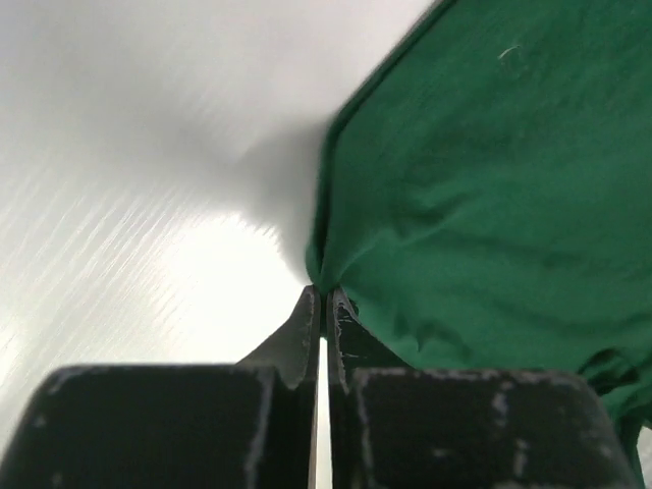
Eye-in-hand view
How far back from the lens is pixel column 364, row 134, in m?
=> 0.182
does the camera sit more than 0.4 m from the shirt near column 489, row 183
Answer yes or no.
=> no
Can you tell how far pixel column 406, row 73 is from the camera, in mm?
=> 175
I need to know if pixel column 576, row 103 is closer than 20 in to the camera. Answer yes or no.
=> yes
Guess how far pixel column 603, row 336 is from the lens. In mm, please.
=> 275
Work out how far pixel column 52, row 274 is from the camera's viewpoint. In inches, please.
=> 6.2
